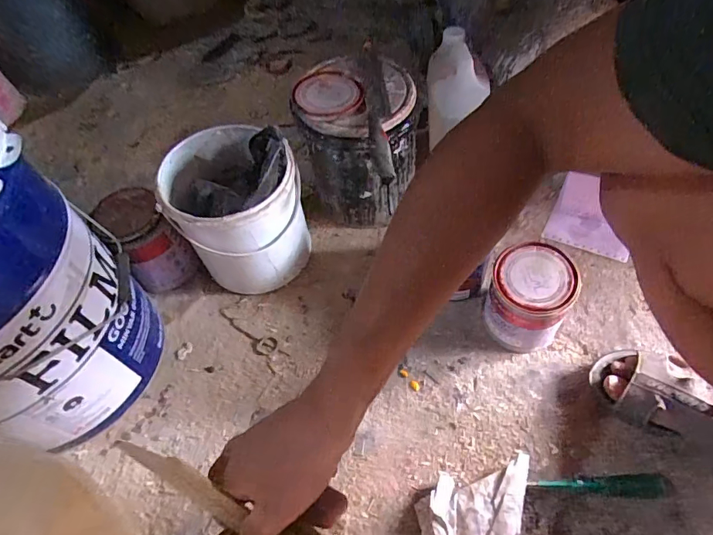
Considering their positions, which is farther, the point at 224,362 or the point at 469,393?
the point at 224,362

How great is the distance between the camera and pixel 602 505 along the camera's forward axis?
517mm

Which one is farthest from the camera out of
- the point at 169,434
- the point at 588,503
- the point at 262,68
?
the point at 262,68

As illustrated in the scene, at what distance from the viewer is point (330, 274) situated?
0.753 m

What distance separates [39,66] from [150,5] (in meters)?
0.291

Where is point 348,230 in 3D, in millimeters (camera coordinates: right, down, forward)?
(-12, -66, 801)

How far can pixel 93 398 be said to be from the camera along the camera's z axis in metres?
0.603

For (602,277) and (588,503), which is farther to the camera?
(602,277)

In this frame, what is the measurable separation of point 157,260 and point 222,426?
0.265m

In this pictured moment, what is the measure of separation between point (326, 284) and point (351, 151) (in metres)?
0.221

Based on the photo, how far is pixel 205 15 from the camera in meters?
1.123

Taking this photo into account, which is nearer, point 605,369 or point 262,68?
point 605,369

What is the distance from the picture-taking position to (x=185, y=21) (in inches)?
46.43

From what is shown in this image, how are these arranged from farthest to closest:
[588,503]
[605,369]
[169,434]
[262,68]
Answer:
1. [262,68]
2. [169,434]
3. [605,369]
4. [588,503]

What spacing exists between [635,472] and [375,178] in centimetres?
52.8

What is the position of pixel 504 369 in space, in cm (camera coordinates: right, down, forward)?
(21.0, 14.4, 62.5)

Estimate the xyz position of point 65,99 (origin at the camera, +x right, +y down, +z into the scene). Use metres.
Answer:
(-0.706, -0.412, 1.187)

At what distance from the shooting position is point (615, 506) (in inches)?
20.27

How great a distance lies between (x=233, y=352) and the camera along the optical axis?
0.701 metres

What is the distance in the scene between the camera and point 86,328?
0.552m

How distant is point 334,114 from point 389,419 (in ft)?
1.392

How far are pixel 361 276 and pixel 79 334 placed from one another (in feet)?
1.264

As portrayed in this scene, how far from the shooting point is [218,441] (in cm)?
62.8
